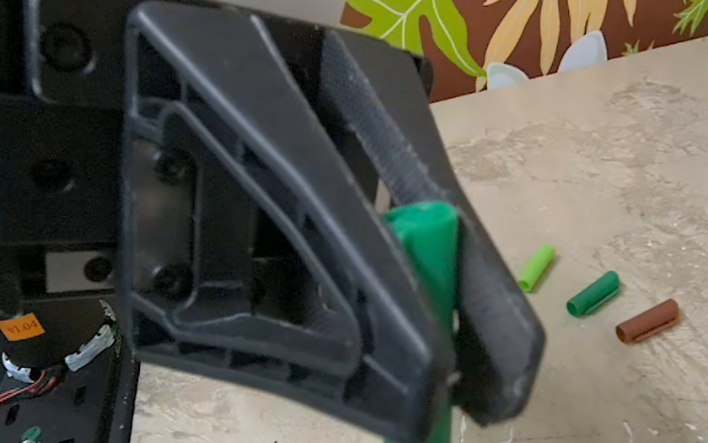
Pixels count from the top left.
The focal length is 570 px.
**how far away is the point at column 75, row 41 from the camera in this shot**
Approximately 4.3 inches.

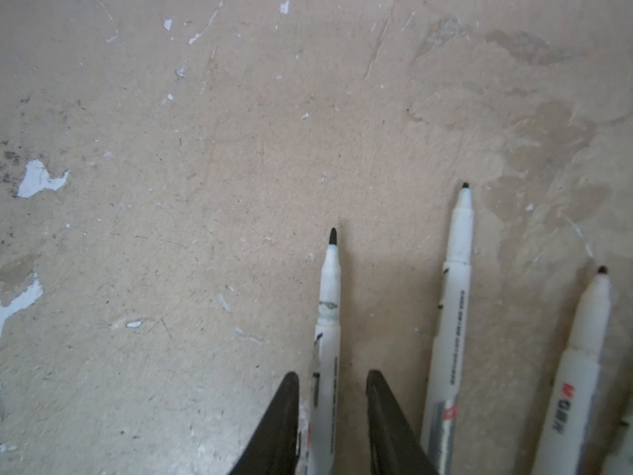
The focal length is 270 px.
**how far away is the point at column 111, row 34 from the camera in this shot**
Approximately 6.6 inches.

